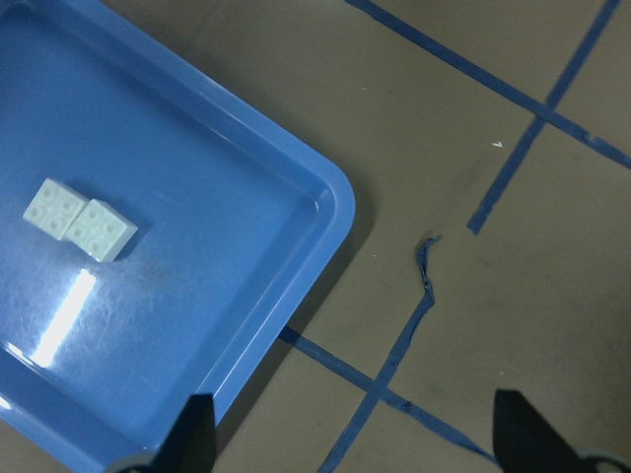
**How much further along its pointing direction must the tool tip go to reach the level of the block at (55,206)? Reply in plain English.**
The remaining forward travel before the fingers are even with the block at (55,206) is 166mm.

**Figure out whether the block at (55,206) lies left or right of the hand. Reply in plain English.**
The block at (55,206) lies to the gripper's left.

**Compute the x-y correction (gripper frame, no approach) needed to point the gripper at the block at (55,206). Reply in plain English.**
In the tool frame, pointing the fingers straight at the block at (55,206) calls for a shift of 195mm to the left and 61mm up.

